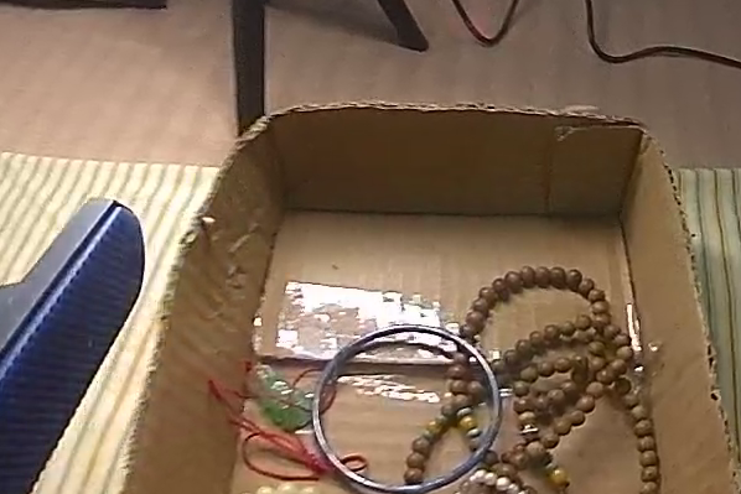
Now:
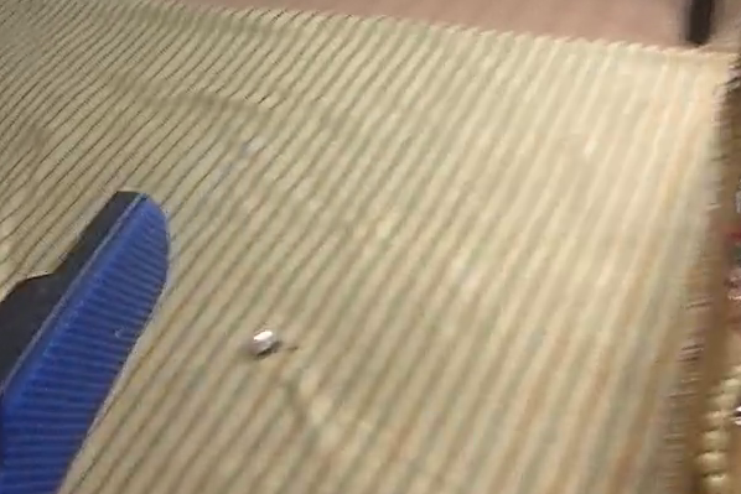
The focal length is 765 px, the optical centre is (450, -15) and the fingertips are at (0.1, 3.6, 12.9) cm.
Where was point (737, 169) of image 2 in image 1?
[248, 301]
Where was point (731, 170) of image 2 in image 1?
[219, 310]
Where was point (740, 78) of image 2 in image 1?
[198, 229]
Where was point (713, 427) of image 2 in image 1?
out of view
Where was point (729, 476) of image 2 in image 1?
out of view
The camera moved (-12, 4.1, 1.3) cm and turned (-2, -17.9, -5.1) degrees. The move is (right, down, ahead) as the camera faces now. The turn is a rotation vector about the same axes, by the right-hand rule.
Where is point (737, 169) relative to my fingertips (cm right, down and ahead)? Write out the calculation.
Same point in image 1: (248, 301)
Lens distortion: too large to triangulate
Estimated depth ≈ 27.7 cm
Right of the camera ≈ 11.2 cm
Down from the camera ≈ 7.2 cm
Offset = (right, down, depth) − fingertips = (11.2, 7.2, 27.7) − (0.1, 3.6, 12.9) = (11.1, 3.6, 14.8) cm
Would the fingertips close on that exact spot? no
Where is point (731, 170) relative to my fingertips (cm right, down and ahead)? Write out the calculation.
Same point in image 1: (219, 310)
Lens distortion: too large to triangulate
Estimated depth ≈ 25.6 cm
Right of the camera ≈ 10.1 cm
Down from the camera ≈ 6.6 cm
Offset = (right, down, depth) − fingertips = (10.1, 6.6, 25.6) − (0.1, 3.6, 12.9) = (10.0, 3.0, 12.7) cm
Would the fingertips close on that exact spot? no
